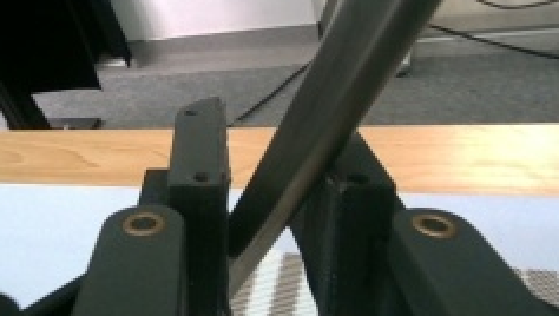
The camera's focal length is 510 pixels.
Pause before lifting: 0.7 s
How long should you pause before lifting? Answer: 0.7 s
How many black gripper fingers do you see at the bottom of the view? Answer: There are two black gripper fingers.
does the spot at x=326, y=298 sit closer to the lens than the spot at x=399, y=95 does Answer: Yes.
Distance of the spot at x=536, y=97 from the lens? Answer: 1.34 m.
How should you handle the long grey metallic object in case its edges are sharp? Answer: Grip firmly and move slowly
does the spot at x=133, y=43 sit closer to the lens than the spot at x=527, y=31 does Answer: No.
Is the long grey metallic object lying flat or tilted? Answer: Tilted
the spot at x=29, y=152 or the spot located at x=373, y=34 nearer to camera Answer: The spot located at x=373, y=34.
